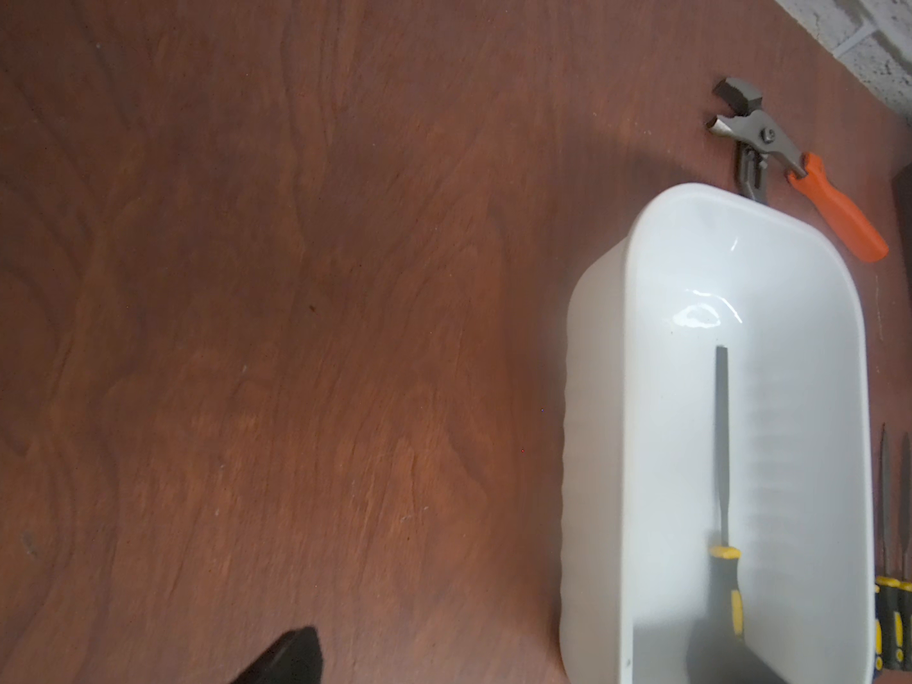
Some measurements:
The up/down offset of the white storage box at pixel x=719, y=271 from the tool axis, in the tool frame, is 2.9 cm up.
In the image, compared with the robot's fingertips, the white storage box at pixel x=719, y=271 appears higher.
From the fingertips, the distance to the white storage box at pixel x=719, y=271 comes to 24.0 cm.
